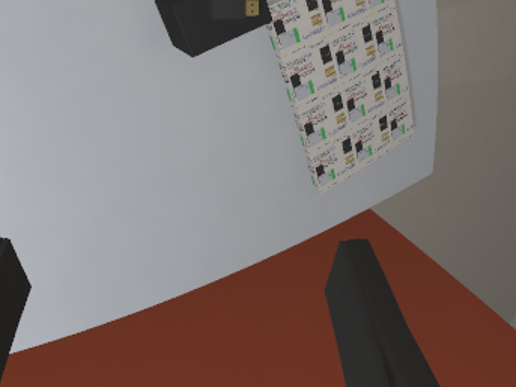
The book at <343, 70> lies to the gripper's right.
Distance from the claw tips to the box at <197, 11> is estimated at 23.6 cm.
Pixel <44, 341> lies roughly 44.7 cm from the fingertips.
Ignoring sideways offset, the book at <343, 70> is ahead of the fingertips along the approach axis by 33.2 cm.
